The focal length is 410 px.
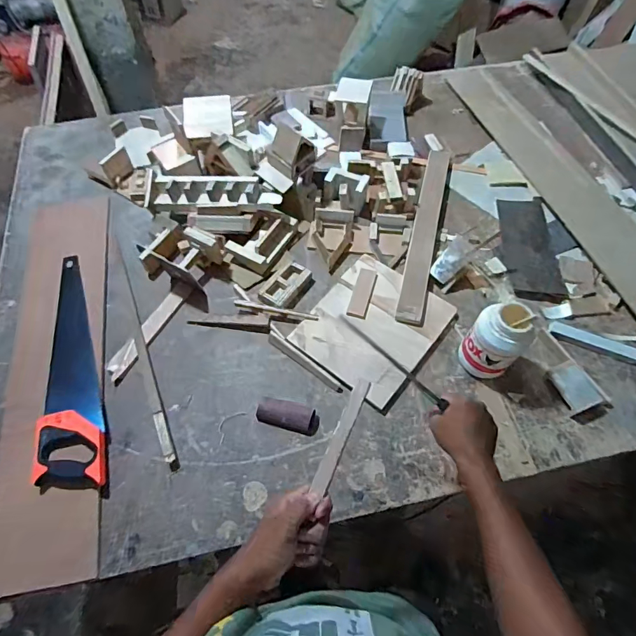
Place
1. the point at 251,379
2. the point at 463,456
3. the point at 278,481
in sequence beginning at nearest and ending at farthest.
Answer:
the point at 463,456 < the point at 278,481 < the point at 251,379

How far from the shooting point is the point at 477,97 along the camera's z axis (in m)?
1.29

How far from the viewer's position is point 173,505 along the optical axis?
69.7cm

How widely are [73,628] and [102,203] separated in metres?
1.34

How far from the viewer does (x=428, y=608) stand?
3.988 feet

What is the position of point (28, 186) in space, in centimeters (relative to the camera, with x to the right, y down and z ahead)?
(-77.1, -34.7, 110.3)

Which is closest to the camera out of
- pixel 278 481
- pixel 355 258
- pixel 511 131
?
pixel 278 481

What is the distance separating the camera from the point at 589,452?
73.2cm

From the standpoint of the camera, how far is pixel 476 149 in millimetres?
1177

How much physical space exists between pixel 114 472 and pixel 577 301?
98.3 centimetres

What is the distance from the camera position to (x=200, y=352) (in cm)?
84.6

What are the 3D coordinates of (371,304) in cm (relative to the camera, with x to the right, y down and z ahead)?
(11.4, -2.7, 88.3)

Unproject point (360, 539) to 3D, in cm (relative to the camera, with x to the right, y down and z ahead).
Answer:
(13.9, 73.6, 134.6)

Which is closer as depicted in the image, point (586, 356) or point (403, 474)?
point (403, 474)

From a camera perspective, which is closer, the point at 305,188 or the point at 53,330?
the point at 53,330

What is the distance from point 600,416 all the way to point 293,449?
0.57m

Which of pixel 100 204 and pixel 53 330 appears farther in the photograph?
pixel 100 204

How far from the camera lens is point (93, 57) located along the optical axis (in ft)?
5.23

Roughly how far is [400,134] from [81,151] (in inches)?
36.02

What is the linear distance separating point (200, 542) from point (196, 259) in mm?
549

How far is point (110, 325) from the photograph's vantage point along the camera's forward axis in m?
0.88

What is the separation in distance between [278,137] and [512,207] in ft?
1.95

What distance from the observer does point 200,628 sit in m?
0.40
